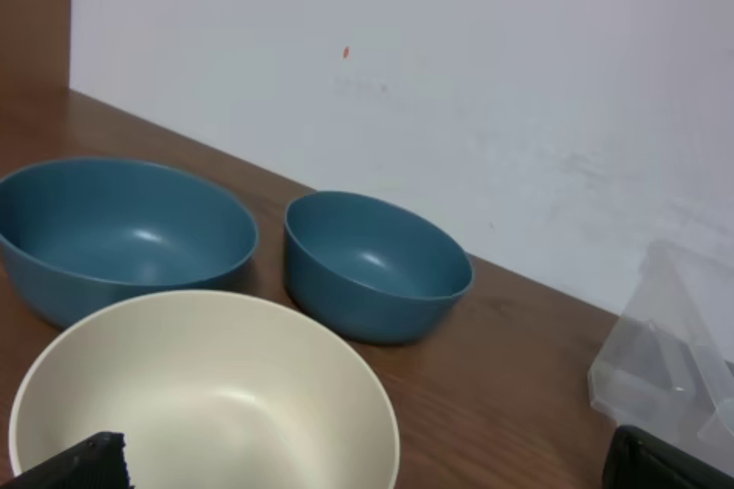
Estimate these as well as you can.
Relative to my fingertips, how far to the side is the dark blue bowl at <117, 230>? That's 19.3 centimetres left.
How much more forward travel do the fingers need to be level with the dark blue bowl at <117, 230>? It's 30.7 centimetres.
